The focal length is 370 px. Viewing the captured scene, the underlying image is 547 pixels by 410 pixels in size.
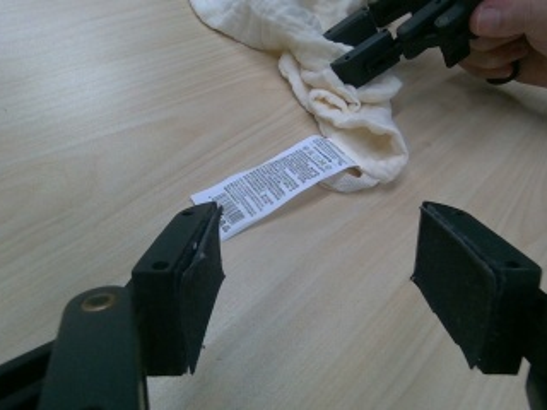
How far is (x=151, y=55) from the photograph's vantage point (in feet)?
0.804

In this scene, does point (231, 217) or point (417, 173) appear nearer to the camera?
point (231, 217)

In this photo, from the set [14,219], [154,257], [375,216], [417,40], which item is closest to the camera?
[154,257]

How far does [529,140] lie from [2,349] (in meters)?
0.329

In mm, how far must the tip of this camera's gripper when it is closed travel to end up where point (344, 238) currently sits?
77

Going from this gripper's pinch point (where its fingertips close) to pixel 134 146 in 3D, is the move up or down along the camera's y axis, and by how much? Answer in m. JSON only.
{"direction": "up", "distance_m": 0.038}

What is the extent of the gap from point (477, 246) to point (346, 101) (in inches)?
6.93

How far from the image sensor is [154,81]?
230 millimetres

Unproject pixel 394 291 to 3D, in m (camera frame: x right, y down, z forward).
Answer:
(0.057, 0.041, 0.173)

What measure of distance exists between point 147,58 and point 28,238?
14.0cm

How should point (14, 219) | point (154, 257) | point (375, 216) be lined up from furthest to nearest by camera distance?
point (375, 216), point (14, 219), point (154, 257)

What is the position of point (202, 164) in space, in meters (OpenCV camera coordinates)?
(-0.037, -0.021, 0.197)

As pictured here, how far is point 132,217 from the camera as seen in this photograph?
172 millimetres

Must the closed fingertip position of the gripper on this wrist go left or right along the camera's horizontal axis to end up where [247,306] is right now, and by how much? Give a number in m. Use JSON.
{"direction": "left", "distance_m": 0.024}

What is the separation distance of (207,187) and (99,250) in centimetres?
5.8

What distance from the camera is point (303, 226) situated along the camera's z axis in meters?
0.185

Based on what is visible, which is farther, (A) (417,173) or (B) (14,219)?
(A) (417,173)

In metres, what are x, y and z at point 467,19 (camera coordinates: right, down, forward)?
(0.117, -0.112, 0.219)

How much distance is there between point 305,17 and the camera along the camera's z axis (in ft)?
0.848

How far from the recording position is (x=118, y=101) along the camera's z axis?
0.214m

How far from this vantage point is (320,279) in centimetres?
17.0

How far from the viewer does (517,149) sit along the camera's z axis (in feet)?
0.847

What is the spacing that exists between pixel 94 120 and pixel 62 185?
46mm

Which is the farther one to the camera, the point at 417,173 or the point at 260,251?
the point at 417,173

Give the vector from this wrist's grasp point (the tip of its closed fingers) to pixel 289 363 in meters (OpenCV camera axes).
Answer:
(-0.006, 0.055, 0.033)

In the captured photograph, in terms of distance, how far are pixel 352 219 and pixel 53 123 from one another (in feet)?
0.539

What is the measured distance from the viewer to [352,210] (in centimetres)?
19.7
